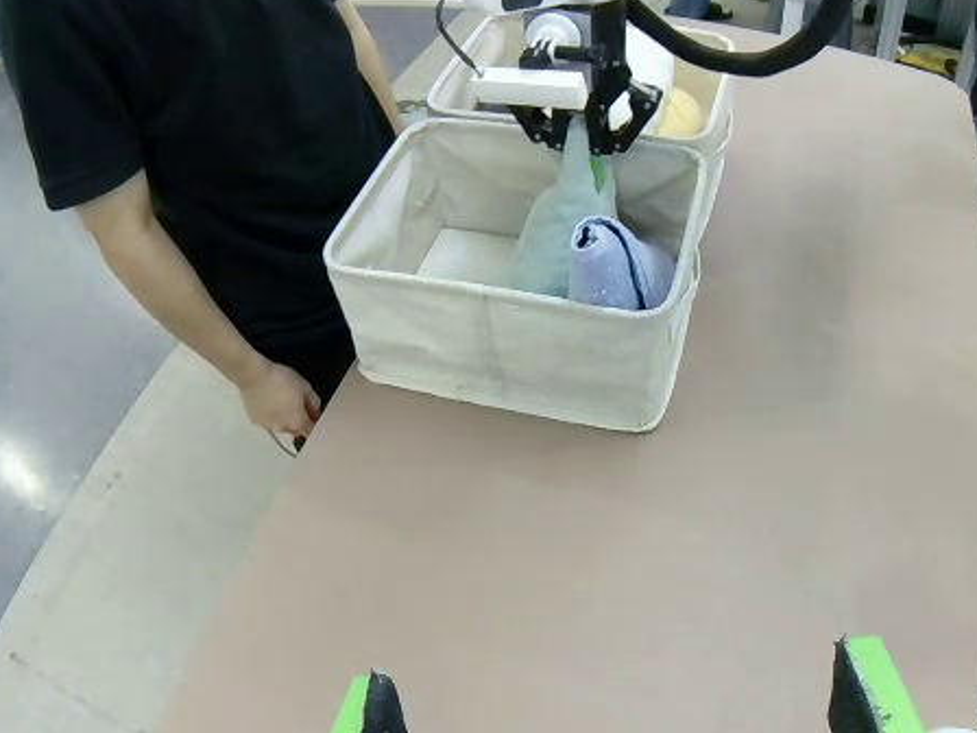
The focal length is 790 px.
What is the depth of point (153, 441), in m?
1.765
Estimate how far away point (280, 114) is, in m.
0.712
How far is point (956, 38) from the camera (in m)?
2.226
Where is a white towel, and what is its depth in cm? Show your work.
Pixel: (620, 271)
Edge pixels: (616, 305), (627, 228)
Apparent size = sqrt((627 - 616)^2 + (305 - 228)^2) = 78 px
Real size ≈ 5.7 cm
Distance = focal length * real size / apparent size = 790 * 5.7 / 78 = 57.7 cm
